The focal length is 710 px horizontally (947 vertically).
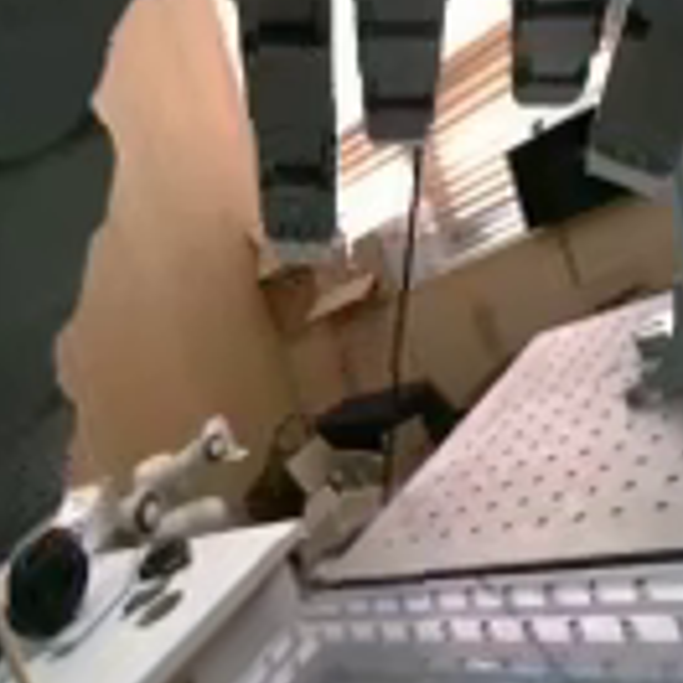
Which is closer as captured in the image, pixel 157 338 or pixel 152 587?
pixel 152 587

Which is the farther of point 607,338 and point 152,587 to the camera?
point 152,587

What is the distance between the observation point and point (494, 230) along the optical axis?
2.860m

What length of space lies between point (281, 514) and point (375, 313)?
829 millimetres

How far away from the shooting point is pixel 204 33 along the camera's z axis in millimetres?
3698

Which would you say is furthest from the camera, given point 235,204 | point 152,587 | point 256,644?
point 235,204

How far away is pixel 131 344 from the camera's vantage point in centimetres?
298.5

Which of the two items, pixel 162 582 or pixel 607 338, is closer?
pixel 607 338

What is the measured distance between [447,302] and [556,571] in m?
2.612

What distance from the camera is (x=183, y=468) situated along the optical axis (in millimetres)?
2749

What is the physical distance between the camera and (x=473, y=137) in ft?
9.313

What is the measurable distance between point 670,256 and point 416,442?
961 millimetres

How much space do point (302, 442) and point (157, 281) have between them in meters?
0.941

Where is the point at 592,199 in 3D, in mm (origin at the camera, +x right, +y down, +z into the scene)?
(855, -364, 2415)

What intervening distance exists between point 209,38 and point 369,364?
5.125ft

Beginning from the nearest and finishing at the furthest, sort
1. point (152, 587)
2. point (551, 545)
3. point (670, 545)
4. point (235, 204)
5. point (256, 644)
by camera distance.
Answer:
point (670, 545) → point (551, 545) → point (256, 644) → point (152, 587) → point (235, 204)

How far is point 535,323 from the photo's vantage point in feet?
8.932

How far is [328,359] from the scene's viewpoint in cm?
344.5

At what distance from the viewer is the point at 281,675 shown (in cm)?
42.1

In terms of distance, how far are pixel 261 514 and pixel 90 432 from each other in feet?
2.831

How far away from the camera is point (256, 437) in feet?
11.130

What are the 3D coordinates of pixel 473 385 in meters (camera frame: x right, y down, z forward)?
(0.552, 0.140, 2.964)

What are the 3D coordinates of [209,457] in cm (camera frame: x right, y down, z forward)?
(-53.0, 35.5, 285.5)
